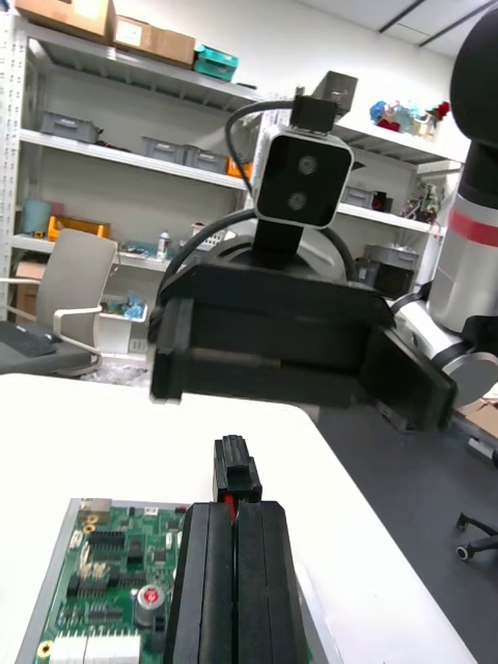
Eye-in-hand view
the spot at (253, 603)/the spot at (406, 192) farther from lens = spot at (406, 192)
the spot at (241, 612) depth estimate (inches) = 3.0
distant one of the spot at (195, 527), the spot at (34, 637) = spot at (34, 637)
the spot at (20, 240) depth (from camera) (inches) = 90.8
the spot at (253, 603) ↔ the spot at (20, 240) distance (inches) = 103.8
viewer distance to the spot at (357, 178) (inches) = 120.9
